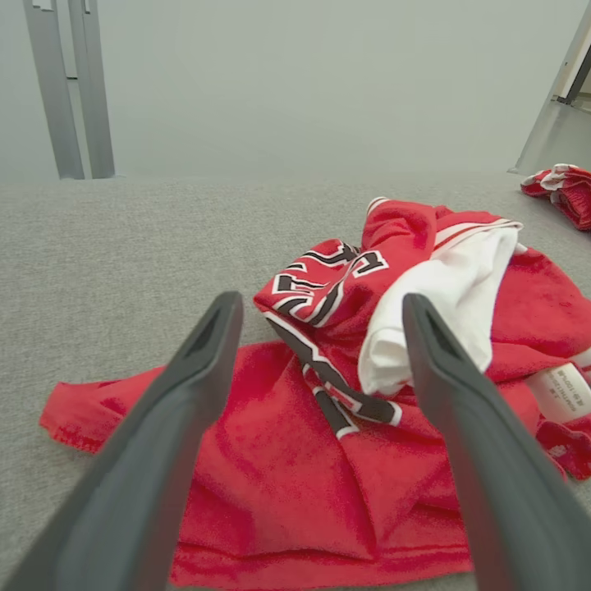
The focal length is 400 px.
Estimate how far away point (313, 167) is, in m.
0.792
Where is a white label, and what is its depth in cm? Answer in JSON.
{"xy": [560, 388], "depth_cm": 19.0}
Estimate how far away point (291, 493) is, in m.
0.151
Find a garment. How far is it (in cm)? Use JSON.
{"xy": [322, 510], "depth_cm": 15.1}
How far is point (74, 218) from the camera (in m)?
0.295
